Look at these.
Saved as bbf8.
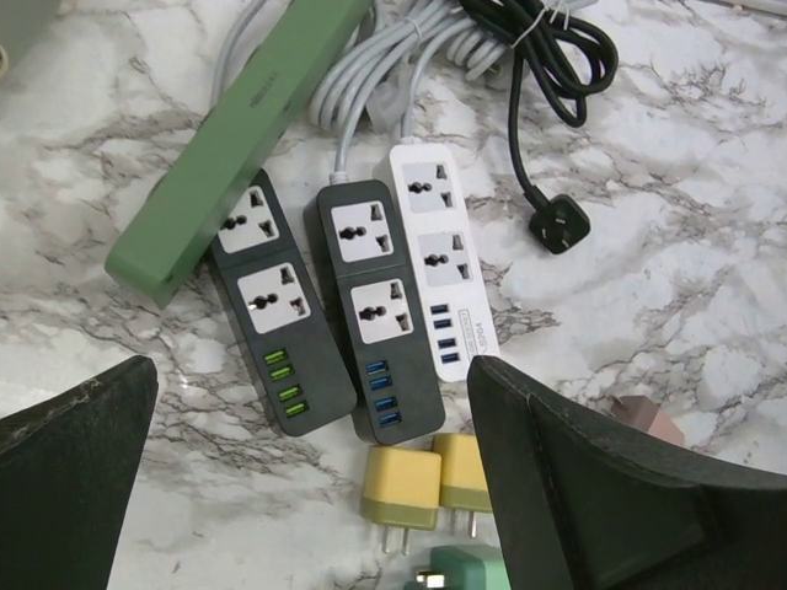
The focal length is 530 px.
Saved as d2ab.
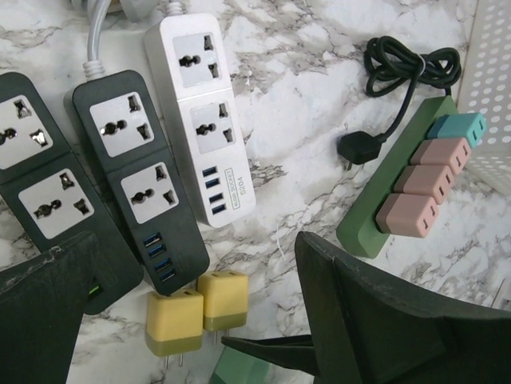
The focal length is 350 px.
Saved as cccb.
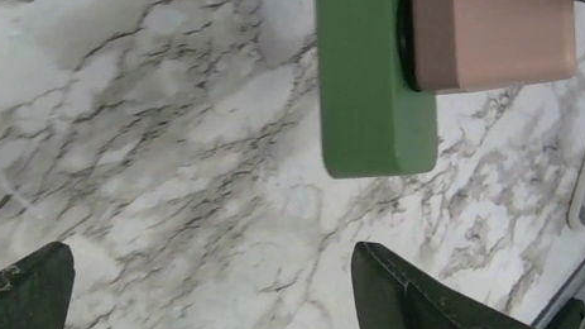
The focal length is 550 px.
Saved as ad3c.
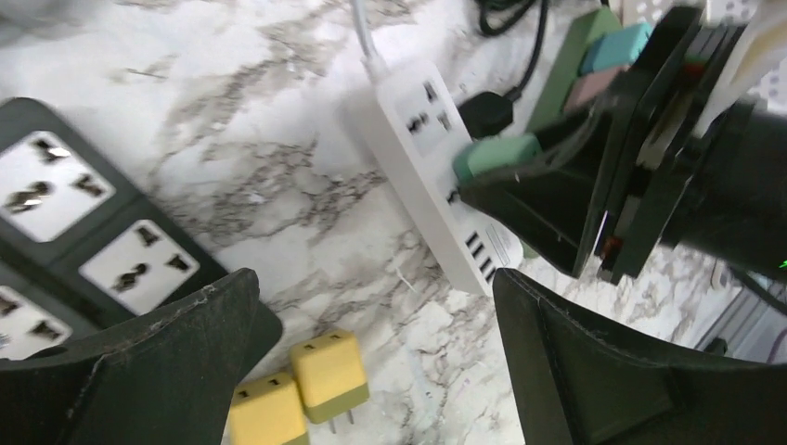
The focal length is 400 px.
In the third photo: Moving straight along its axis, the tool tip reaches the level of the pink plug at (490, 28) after 5.8 cm.
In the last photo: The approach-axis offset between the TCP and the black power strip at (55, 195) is 3.6 cm.
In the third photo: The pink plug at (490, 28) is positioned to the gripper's right.
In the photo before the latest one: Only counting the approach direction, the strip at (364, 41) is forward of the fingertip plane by 7.2 cm.
